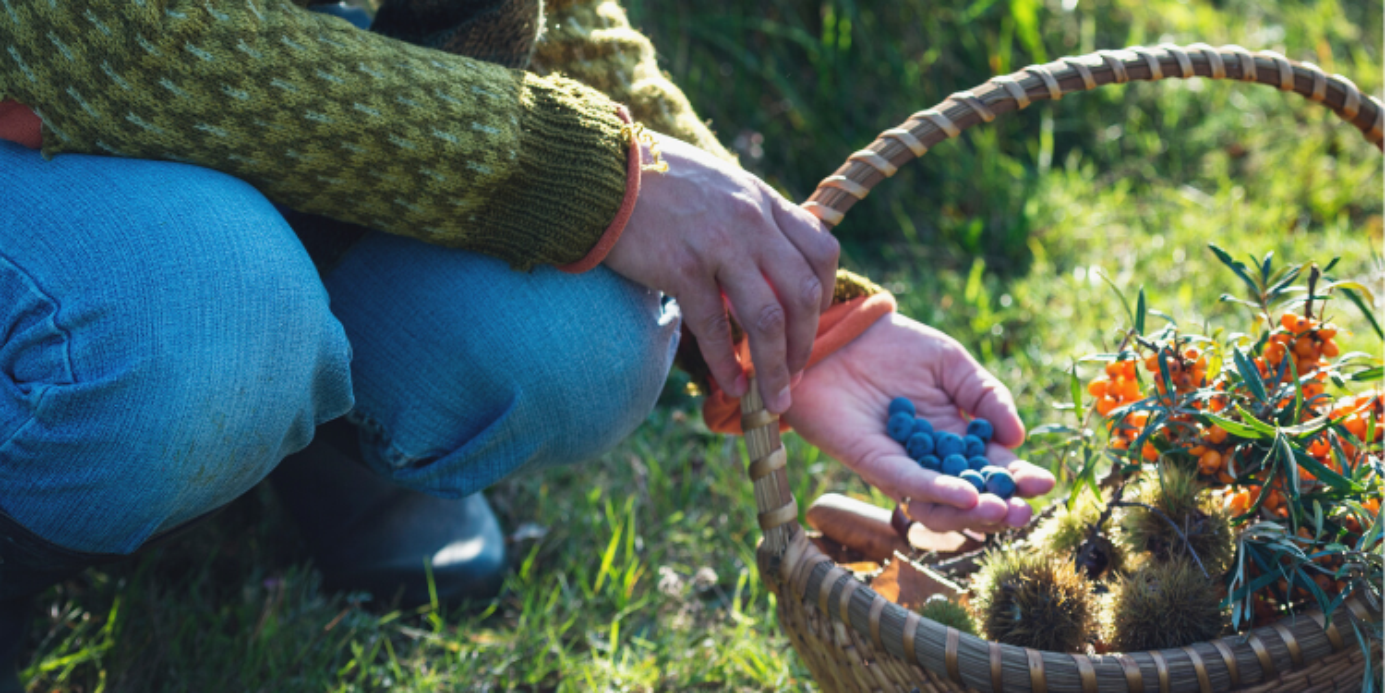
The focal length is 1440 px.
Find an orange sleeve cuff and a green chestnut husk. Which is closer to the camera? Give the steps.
Orange sleeve cuff: pixel (822, 348), depth: about 79.7 cm
Green chestnut husk: pixel (1033, 601), depth: about 68.7 cm
Depths: 68.7 < 79.7
Answer: green chestnut husk
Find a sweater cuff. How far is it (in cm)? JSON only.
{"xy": [562, 176], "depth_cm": 68.7}
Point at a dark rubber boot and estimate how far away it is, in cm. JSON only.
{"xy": [386, 527], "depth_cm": 91.5}
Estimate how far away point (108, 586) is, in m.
0.899
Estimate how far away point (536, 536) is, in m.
0.995
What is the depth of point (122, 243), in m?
0.634
